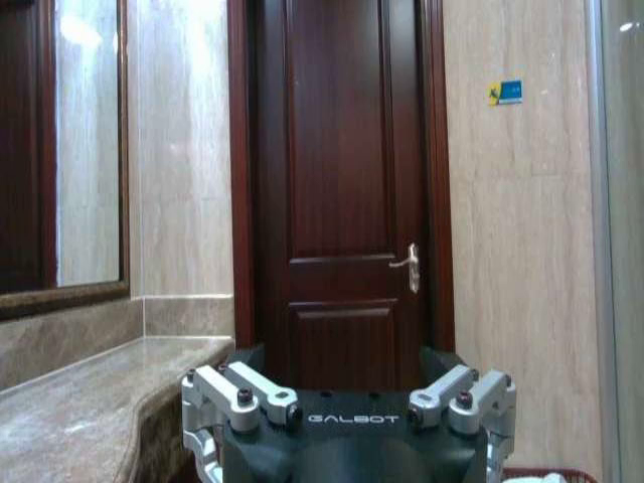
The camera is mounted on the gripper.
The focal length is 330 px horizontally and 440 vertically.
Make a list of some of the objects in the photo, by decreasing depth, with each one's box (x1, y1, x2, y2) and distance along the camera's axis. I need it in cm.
dark brown wooden door: [252, 0, 429, 389]; 135.6 cm
framed wall mirror: [0, 0, 130, 320]; 129.8 cm
blue yellow sign: [488, 80, 522, 106]; 122.9 cm

